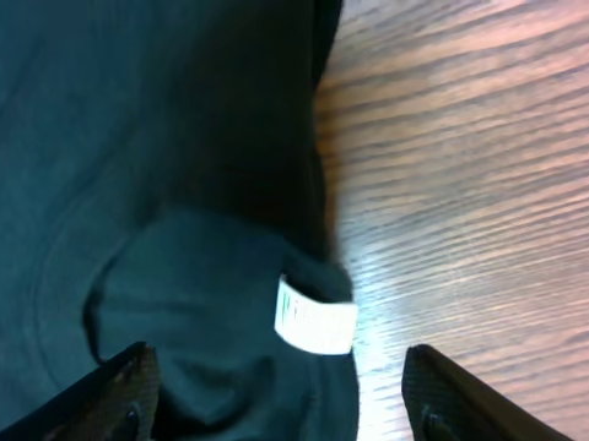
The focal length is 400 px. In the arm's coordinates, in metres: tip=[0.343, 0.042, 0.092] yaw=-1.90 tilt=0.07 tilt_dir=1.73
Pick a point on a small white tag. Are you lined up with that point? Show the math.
Small white tag: at (314, 325)
Where the gripper would land: (292, 219)
Offset right in the image ≈ 0.010 m
Offset up in the image ≈ -0.026 m
Image right, in the arm's axes = (cos(yaw), sin(yaw)) = (cos(-1.90), sin(-1.90)) = (-0.323, -0.946)
Image up, in the arm's axes = (-sin(yaw), cos(yaw)) = (0.946, -0.323)
Move = offset right × image right + offset up × image up = 0.010 × (-0.323, -0.946) + (-0.026) × (0.946, -0.323) = (-0.028, -0.001) m
Target = tip + move = (0.343, 0.042) + (-0.028, -0.001) = (0.315, 0.041) m
Length of the move = √((-0.028)² + (-0.001)²) = 0.028 m
Lined up (within 0.02 m)? 0.028 ≥ 0.02, so no
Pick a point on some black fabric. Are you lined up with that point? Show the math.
Black fabric: at (107, 191)
Where the gripper would land: (292, 219)
Offset right in the image ≈ -0.081 m
Offset up in the image ≈ 0.007 m
Image right, in the arm's axes = (cos(yaw), sin(yaw)) = (cos(-1.90), sin(-1.90)) = (-0.323, -0.946)
Image up, in the arm's axes = (-sin(yaw), cos(yaw)) = (0.946, -0.323)
Move = offset right × image right + offset up × image up = -0.081 × (-0.323, -0.946) + 0.007 × (0.946, -0.323) = (0.033, 0.074) m
Target = tip + move = (0.343, 0.042) + (0.033, 0.074) = (0.376, 0.116) m
Length of the move = √(0.033² + 0.074²) = 0.081 m
Lined up (within 0.02 m)? 0.081 ≥ 0.02, so no
